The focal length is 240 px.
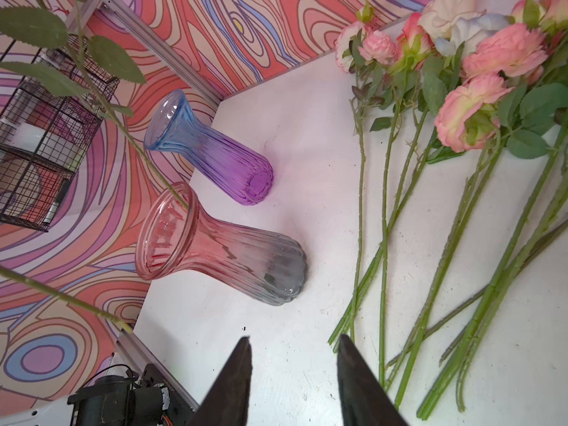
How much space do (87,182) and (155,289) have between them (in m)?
0.31

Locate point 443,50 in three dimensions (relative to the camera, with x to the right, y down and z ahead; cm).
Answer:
(21.5, -20.4, 31.4)

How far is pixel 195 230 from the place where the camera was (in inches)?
8.83

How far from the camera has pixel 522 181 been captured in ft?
0.81

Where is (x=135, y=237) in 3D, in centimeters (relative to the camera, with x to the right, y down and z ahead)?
(-43.1, 6.6, 70.6)

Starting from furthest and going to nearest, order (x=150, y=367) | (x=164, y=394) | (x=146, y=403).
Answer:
(x=150, y=367) → (x=164, y=394) → (x=146, y=403)

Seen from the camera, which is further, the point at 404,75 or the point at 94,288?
the point at 94,288

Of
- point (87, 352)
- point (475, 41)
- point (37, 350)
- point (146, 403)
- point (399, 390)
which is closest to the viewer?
point (399, 390)

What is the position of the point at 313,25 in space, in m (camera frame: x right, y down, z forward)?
(0.068, -0.396, 0.536)

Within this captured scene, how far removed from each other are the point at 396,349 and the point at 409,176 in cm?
20.6

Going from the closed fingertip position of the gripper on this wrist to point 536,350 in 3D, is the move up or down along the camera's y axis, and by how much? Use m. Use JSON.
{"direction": "down", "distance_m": 0.062}

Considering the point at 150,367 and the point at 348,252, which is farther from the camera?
the point at 150,367

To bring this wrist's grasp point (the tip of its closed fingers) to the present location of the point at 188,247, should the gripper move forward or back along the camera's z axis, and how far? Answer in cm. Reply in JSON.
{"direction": "forward", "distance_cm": 12.8}

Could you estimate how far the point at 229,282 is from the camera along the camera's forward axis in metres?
0.30

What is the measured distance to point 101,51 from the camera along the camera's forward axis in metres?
0.23

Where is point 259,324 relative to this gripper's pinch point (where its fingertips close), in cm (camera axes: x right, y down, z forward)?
(-4.2, 12.3, 30.1)

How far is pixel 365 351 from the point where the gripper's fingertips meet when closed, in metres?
0.24

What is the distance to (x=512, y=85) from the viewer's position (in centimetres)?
24.1

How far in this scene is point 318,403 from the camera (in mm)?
297

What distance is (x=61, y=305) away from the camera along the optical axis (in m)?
0.59

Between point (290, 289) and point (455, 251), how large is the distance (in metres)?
0.21

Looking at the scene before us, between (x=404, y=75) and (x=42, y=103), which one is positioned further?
(x=42, y=103)

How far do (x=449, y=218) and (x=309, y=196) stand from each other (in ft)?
0.70

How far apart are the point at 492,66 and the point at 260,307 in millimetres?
425

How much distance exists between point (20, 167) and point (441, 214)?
2.597ft

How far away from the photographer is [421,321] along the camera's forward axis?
253 millimetres

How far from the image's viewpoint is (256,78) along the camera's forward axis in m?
0.73
